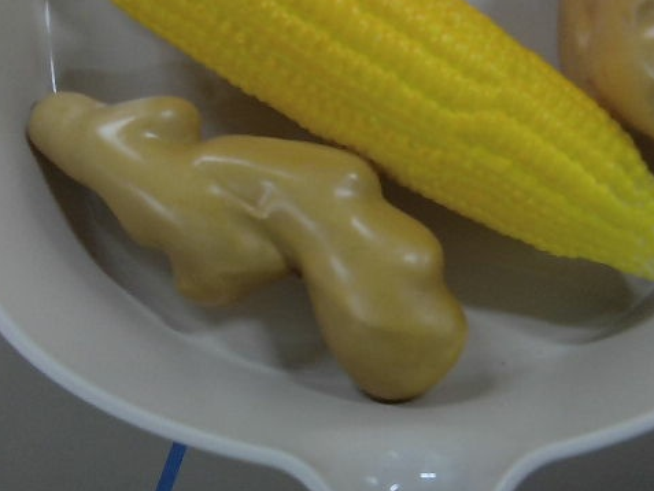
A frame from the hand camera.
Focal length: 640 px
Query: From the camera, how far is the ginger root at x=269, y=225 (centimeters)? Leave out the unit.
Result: 16
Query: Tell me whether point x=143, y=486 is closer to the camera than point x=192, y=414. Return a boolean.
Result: false
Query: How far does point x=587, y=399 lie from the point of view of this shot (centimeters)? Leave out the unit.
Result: 14
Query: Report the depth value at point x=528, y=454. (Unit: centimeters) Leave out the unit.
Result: 12
